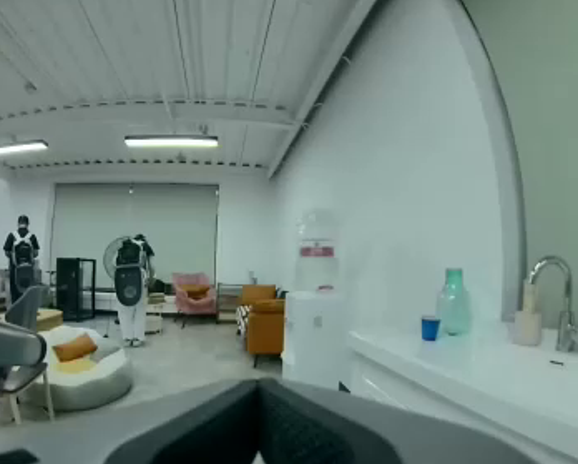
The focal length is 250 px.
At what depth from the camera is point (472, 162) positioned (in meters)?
0.92

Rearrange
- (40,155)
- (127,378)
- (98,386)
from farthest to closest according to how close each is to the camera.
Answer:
1. (40,155)
2. (127,378)
3. (98,386)

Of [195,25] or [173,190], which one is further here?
[173,190]

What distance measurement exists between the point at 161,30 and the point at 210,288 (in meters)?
3.59

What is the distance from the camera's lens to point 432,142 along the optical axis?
1147 millimetres

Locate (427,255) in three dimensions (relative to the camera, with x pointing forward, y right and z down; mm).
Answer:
(1159, 676, 104)

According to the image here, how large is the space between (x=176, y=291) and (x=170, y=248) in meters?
0.83

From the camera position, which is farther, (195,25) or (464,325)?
(195,25)

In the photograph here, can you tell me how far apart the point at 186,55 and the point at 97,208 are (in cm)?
341.5

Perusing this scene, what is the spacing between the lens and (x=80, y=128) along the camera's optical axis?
9.299 feet

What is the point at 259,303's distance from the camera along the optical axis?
7.642 ft

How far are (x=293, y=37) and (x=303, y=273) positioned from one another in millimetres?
2007

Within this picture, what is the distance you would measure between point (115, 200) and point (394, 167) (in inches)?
180.00

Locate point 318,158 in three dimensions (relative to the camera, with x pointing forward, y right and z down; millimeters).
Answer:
(2708, 322, -794)

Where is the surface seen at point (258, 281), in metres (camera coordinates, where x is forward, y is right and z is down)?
(4.334, -0.535, 0.881)

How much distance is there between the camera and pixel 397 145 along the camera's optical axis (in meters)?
1.42

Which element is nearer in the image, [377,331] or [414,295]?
[377,331]

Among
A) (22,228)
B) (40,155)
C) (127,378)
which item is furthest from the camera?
(40,155)

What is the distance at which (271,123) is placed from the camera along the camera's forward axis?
3007 millimetres

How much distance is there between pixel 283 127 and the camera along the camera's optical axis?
3109 millimetres

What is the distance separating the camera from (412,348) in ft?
2.10

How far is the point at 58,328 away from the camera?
1620 millimetres

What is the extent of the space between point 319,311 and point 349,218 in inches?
35.10
